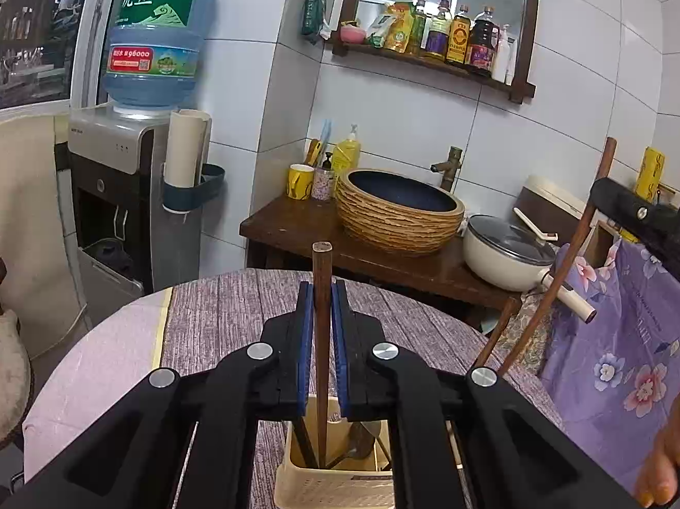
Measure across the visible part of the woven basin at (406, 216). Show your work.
Physical size ≈ 34.1 cm
Edge pixels: (335, 193), (455, 233)
Size in pixels = √((455 - 335)² + (233 - 193)²) = 126 px
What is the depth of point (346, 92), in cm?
109.9
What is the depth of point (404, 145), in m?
1.103
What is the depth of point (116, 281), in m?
0.730
